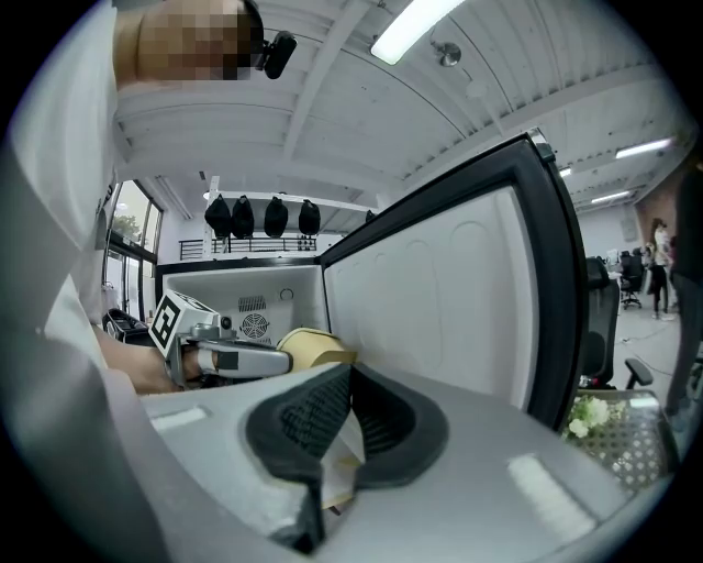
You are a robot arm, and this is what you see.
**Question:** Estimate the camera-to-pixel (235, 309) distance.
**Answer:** Its depth is about 0.489 m.

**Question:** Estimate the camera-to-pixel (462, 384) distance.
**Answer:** Its depth is about 0.134 m.

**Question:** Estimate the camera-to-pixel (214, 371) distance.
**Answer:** Its depth is about 0.132 m.

